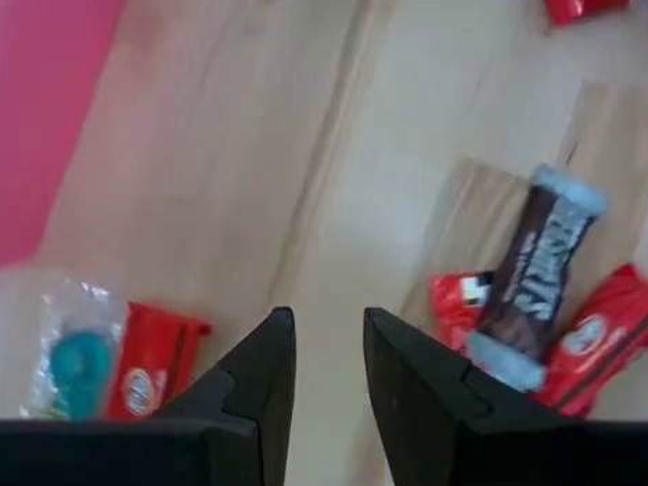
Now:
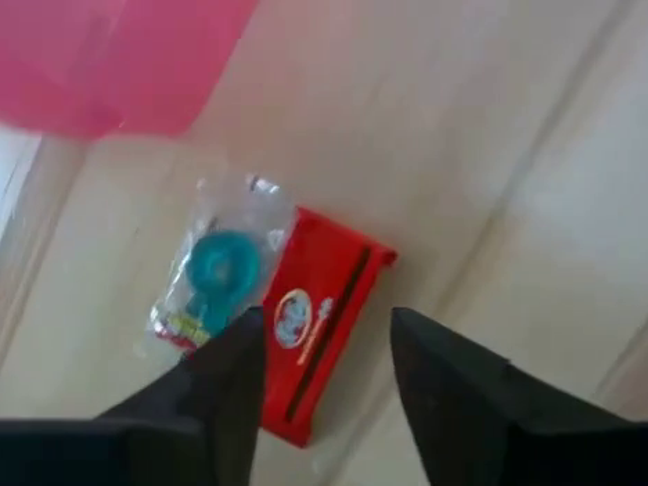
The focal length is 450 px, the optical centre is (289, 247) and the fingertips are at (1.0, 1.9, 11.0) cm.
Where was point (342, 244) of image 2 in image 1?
[165, 326]
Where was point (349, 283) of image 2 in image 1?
[175, 356]
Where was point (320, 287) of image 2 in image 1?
[154, 363]
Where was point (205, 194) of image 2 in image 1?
[53, 305]
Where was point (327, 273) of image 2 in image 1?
[158, 351]
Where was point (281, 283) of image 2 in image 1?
[125, 365]
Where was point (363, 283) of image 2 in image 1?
[186, 354]
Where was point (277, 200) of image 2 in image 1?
[111, 299]
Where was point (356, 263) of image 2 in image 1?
[178, 340]
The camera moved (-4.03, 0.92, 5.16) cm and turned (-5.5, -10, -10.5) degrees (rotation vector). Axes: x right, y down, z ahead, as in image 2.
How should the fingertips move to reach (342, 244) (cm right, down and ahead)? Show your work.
In image 1: (165, 326)
Lens distortion: small
Corrected for the turn = (165, 326) rotated by (5.5, 10, 10.5) degrees = (239, 265)
Shift in x = 239 - 342 = -103 px
Pixels from centre = 239 - 289 = -50 px
Depth = (focal length × move right - pixels from centre × move ahead) / shift = (450 × (-4.03) - (-50) × 5.16) / (-103) = (-1813.5 - (-258)) / (-103) = -1555.5 / (-103) = 15.1 cm
Right of the camera = (x - centre x) × depth / focal length = (342 - 289) × 15.1 / 450 = 1.8 cm
Down from the camera = (y - centre y) × depth / focal length = (244 - 247) × 15.1 / 450 = -0.1 cm
From the fingertips = (right, down, depth) - fingertips = (1.8, -0.1, 15.1) - (1.0, 1.9, 11.0) = (0.8, -2.0, 4.1) cm
Is that point where the fingertips would close? no
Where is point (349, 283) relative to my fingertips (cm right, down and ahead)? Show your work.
In image 1: (175, 356)
Lens distortion: small
Corrected for the turn = (175, 356) rotated by (5.5, 10, 10.5) degrees = (244, 294)
Shift in x = 244 - 349 = -105 px
Pixels from centre = 244 - 289 = -45 px
Depth = (focal length × move right - pixels from centre × move ahead) / shift = (450 × (-4.03) - (-45) × 5.16) / (-105) = (-1813.5 - (-232.2)) / (-105) = -1581.3 / (-105) = 15.1 cm
Right of the camera = (x - centre x) × depth / focal length = (349 - 289) × 15.1 / 450 = 2.0 cm
Down from the camera = (y - centre y) × depth / focal length = (283 - 247) × 15.1 / 450 = 1.2 cm
From the fingertips = (right, down, depth) - fingertips = (2.0, 1.2, 15.1) - (1.0, 1.9, 11.0) = (1.0, -0.7, 4.1) cm
Is that point where the fingertips would close? no
